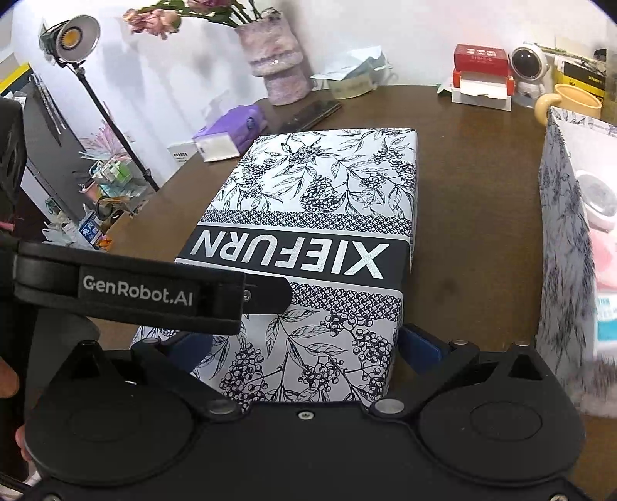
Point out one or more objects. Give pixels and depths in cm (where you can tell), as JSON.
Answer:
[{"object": "patterned blue-and-white box lettered XIEFURN", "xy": [319, 215], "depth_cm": 18.3}, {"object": "matching open box", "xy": [563, 251]}]

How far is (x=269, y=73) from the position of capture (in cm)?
56.4

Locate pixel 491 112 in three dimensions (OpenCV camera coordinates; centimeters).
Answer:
(34.6, -29.3, 41.8)

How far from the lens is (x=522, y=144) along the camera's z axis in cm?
34.7

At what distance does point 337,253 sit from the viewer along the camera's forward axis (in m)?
0.16

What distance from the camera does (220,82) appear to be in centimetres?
73.6

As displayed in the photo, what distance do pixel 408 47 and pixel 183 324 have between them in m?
0.60

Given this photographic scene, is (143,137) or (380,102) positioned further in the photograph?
(143,137)

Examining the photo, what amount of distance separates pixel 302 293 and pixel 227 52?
2.686 feet

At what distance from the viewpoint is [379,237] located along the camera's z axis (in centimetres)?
16.1

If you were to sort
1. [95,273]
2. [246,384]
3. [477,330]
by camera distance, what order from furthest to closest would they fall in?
[477,330]
[246,384]
[95,273]

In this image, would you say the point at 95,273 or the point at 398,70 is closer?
the point at 95,273

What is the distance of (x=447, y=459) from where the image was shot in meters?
0.04

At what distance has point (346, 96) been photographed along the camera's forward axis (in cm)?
57.6

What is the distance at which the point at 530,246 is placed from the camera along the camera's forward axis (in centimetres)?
25.3

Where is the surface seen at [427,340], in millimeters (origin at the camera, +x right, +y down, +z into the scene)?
(46, 28, 104)

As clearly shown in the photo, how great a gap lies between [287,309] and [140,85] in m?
1.22

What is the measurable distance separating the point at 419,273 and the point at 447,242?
5.3cm
